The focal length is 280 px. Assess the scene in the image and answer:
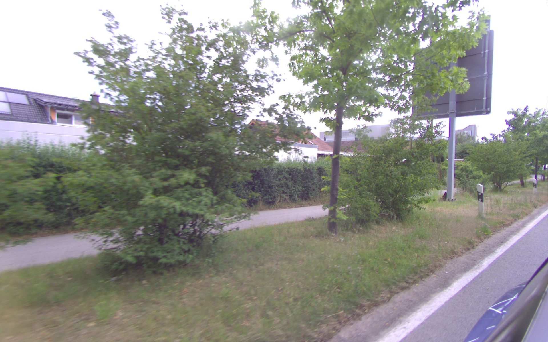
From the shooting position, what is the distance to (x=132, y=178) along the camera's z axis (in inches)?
132

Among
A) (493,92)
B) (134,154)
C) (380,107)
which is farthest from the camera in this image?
(493,92)

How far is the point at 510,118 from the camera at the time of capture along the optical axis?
890 inches

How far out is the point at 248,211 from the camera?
10632mm

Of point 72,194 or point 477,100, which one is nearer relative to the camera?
point 72,194

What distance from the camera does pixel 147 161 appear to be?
12.1 ft

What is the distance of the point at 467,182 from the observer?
48.8 ft

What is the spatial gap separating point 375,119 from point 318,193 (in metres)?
7.48

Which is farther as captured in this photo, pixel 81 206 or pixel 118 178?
pixel 81 206

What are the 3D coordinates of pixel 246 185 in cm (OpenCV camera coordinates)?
(-94, 69, 1132)

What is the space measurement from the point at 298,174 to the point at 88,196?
9927 mm

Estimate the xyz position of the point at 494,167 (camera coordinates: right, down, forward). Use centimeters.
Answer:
(1441, -2, 1824)

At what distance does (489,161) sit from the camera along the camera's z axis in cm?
1727

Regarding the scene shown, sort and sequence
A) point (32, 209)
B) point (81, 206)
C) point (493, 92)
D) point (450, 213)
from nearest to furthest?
point (32, 209) → point (81, 206) → point (450, 213) → point (493, 92)

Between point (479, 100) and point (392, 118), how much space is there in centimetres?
835

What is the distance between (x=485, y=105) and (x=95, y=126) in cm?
1487

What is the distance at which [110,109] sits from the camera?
3.64m

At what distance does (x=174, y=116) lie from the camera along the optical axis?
3.80m

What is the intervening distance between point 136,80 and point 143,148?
2.65 ft

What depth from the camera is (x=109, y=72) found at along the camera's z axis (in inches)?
116

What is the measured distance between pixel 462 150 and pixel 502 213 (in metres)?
32.4

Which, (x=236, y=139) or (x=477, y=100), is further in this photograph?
(x=477, y=100)

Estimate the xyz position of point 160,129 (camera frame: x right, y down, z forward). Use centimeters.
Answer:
(-148, -50, 382)
